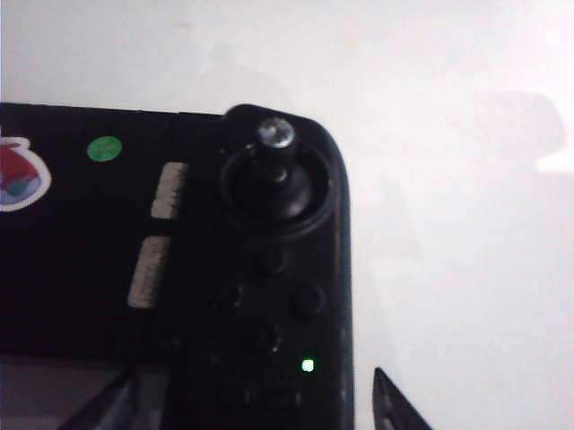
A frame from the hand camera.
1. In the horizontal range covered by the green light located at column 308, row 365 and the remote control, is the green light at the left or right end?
right
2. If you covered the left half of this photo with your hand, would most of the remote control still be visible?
no
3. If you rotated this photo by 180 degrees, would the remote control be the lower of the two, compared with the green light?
yes
